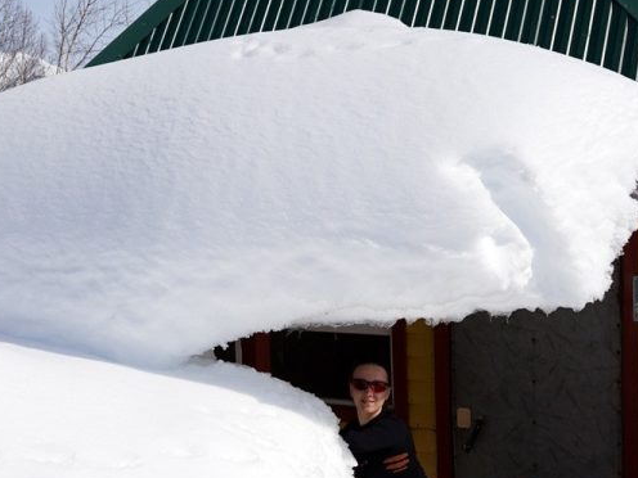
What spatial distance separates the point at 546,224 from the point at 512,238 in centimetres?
13

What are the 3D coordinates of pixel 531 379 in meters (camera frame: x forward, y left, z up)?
(5.94, -1.23, -0.82)

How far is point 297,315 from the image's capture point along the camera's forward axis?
11.2ft

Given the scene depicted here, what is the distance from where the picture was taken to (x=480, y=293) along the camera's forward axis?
3.37m

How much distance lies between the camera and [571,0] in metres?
5.80

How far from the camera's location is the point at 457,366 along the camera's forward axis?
6087 millimetres

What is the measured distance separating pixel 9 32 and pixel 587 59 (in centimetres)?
2538

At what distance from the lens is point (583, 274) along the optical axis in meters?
3.47

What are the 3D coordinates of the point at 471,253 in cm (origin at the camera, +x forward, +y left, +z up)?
(330, -49, -5)

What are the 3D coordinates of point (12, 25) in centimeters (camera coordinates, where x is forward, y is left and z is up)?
(2803, 896, 627)

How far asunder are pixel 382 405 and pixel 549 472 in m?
1.96

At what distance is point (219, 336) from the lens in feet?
11.2

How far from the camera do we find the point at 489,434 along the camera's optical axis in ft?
19.9

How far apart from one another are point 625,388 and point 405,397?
1250 mm

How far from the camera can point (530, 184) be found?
343 cm

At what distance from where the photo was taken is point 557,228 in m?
3.43

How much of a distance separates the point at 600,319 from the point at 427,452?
4.31 ft

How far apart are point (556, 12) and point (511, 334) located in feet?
6.10
